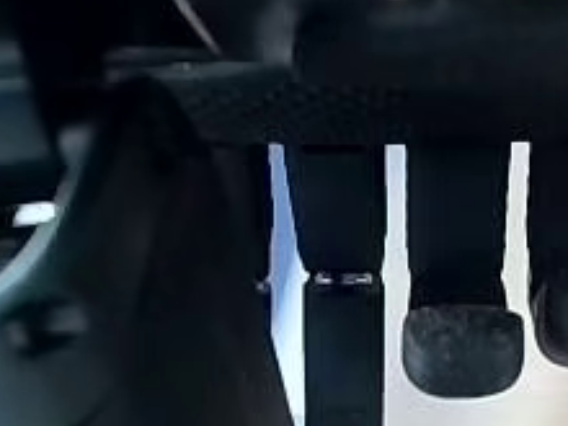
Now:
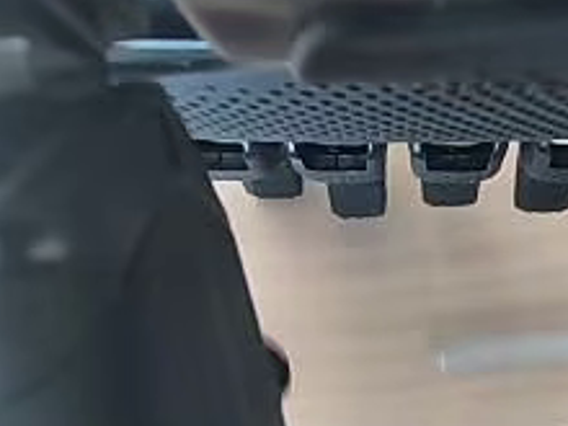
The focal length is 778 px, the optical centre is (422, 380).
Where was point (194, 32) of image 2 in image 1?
on the gripper
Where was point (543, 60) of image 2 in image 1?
on the gripper
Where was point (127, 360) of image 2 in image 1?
on the gripper
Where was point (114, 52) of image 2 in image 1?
on the gripper
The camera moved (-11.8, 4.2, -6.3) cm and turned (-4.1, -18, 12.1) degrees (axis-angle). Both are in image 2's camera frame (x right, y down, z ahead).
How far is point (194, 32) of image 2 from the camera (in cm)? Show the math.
In image 1: it moves with the camera, so can't triangulate
Estimated depth ≈ 5.8 cm
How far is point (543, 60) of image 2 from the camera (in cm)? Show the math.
In image 1: it moves with the camera, so can't triangulate
Estimated depth ≈ 6.1 cm
